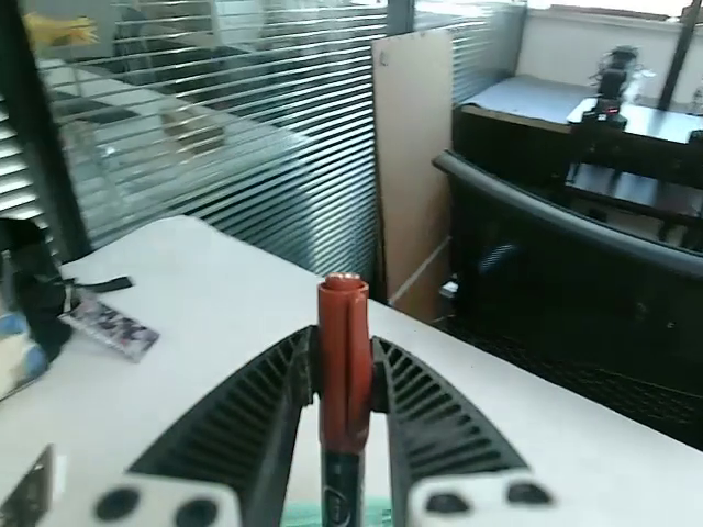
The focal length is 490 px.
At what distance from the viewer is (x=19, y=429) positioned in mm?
482

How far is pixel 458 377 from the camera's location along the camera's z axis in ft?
1.904

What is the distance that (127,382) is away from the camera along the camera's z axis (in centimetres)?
54.1

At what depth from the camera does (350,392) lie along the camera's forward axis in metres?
0.130

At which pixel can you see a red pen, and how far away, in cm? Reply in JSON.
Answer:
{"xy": [343, 318], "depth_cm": 12.7}

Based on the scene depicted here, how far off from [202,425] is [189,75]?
0.834 metres

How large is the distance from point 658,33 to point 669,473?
1641mm

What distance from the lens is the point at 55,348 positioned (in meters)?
0.557

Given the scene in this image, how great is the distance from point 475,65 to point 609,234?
3.968ft

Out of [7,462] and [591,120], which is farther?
[591,120]

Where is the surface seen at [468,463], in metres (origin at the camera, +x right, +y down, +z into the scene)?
(0.019, 0.035, 0.088)

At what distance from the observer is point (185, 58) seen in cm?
80.0

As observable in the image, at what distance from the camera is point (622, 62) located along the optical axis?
3.655 feet

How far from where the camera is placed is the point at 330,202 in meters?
1.246

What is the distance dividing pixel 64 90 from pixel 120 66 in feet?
0.293

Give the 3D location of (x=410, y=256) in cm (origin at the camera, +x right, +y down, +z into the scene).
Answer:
(14.0, -2.2, 143.8)

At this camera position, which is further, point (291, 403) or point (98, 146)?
point (98, 146)
